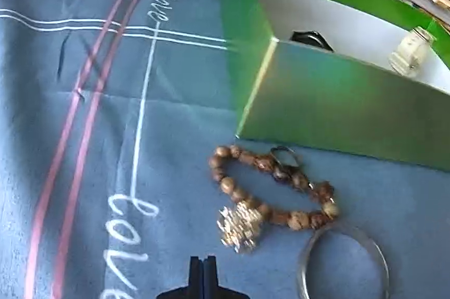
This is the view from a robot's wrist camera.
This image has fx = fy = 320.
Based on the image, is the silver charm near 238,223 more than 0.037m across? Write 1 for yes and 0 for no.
0
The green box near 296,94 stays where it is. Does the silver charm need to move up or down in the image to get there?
Up.
